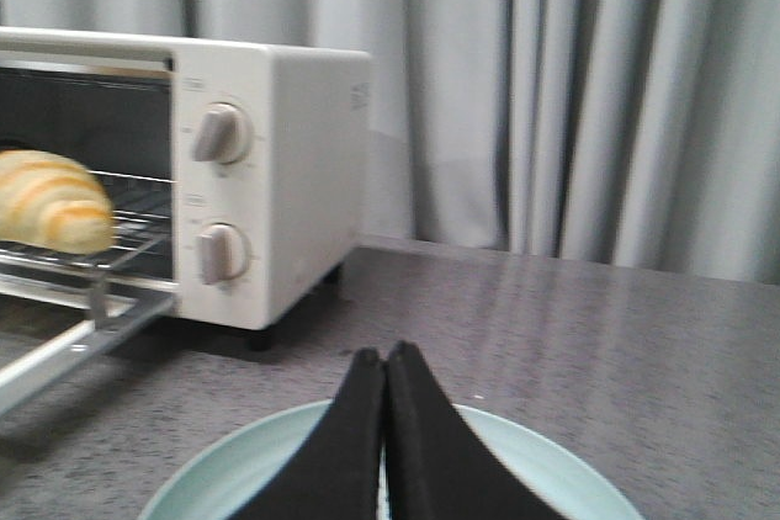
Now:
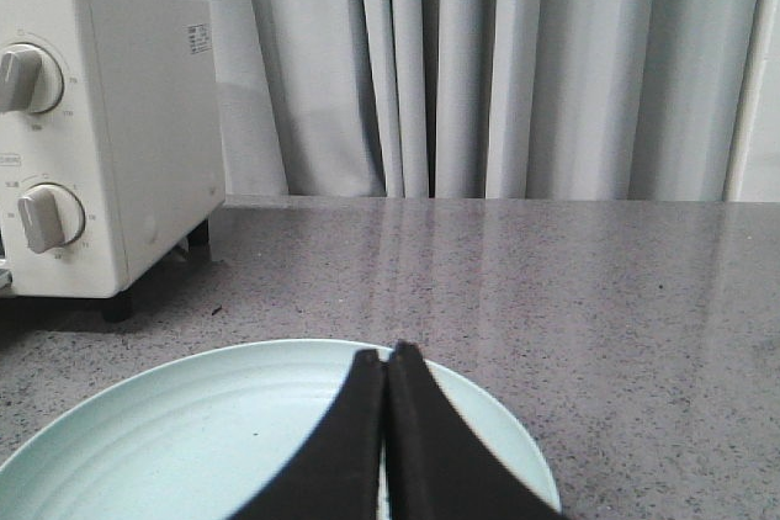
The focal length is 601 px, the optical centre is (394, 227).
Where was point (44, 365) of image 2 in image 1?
[196, 385]
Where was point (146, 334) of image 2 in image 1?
[282, 367]
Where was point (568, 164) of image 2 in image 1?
[710, 239]
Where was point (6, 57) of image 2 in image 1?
[209, 116]
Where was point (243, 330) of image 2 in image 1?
hidden
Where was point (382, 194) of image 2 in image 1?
[506, 248]
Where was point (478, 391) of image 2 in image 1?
[604, 485]
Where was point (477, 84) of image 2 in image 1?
[618, 149]
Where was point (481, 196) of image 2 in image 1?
[610, 262]
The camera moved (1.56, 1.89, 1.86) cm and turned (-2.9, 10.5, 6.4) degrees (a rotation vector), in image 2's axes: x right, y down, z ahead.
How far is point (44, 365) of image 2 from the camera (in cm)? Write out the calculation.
Same point in image 1: (196, 385)
Lens distortion: small
Without the rotation = (196, 385) rotated by (2.9, -10.5, -6.4) degrees = (88, 393)
Disparity in x = 88 - 44 = 44 px
Pixels from centre = 88 - 394 = -306 px
Depth = (focal length * move right - pixels from centre * move ahead) / disparity = (601 * 1.56 - (-306) * 1.86) / 44 = (937.56 - (-569.16)) / 44 = 1506.72 / 44 = 34.2 cm
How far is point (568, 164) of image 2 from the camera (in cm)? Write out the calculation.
Same point in image 1: (710, 239)
Lens distortion: small
Without the rotation = (710, 239) rotated by (2.9, -10.5, -6.4) degrees = (579, 182)
Disparity in y = 182 - 164 = 18 px
Pixels from centre = 182 - 227 = -45 px
Depth = (focal length * move down - pixels from centre * move ahead) / disparity = (601 * 1.89 - (-45) * 1.86) / 18 = (1135.89 - (-83.7)) / 18 = 1219.59 / 18 = 67.8 cm
